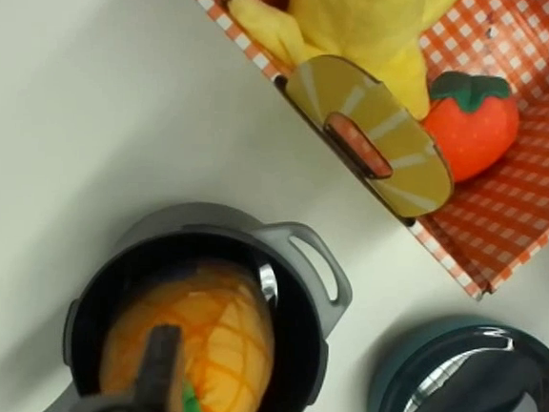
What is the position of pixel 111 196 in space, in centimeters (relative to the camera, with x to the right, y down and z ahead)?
(-8.8, -0.5, 37.4)

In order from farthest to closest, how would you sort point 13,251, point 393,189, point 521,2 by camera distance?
point 521,2 → point 13,251 → point 393,189

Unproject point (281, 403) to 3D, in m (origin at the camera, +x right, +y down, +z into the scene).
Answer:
(0.003, 0.093, 0.324)

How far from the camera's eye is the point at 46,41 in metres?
0.364

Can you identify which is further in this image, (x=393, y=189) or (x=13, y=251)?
(x=13, y=251)

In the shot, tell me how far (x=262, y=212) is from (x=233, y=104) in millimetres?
60

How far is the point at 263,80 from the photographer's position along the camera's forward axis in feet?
1.251

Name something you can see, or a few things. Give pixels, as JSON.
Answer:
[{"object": "pineapple", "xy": [234, 349]}]

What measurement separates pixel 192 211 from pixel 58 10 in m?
0.124

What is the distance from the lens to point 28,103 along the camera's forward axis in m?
0.365

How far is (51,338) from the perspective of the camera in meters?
0.376

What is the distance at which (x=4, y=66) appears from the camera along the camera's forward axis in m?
0.362

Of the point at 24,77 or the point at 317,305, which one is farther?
the point at 24,77

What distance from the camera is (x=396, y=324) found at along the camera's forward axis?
406 mm

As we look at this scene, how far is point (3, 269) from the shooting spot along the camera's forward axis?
1.212 ft

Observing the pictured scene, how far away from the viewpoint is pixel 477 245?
326 millimetres

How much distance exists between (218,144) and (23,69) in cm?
10.9

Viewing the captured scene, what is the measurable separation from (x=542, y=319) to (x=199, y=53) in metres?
0.252
